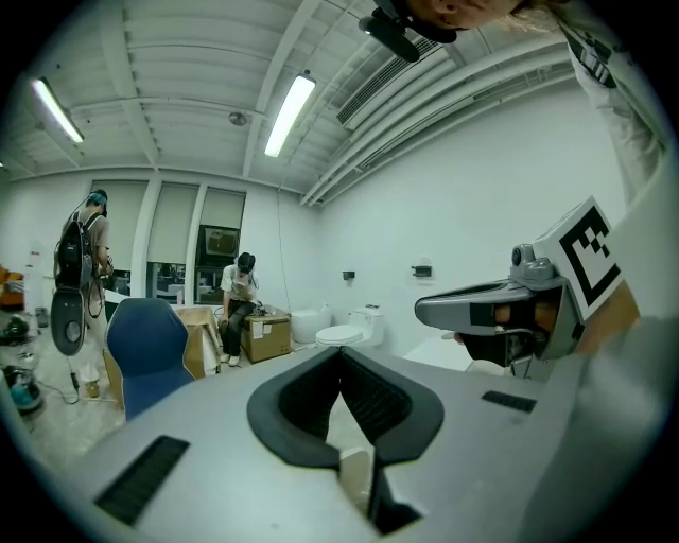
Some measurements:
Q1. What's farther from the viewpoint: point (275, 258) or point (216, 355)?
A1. point (275, 258)

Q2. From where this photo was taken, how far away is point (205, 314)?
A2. roughly 1.05 m

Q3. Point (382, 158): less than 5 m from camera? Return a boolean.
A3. true

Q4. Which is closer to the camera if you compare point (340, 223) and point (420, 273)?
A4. point (420, 273)

